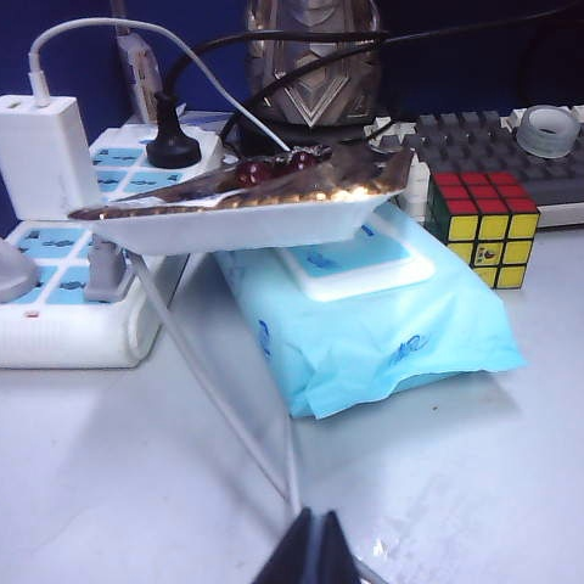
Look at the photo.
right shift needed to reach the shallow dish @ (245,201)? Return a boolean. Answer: False
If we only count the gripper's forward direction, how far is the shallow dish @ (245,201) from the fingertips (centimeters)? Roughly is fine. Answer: 14 centimeters.
